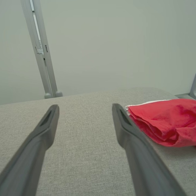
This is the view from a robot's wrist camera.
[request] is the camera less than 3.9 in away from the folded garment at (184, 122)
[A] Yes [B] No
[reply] [B] No
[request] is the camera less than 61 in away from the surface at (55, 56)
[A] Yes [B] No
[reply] [A] Yes
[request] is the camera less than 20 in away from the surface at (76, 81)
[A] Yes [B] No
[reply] [B] No
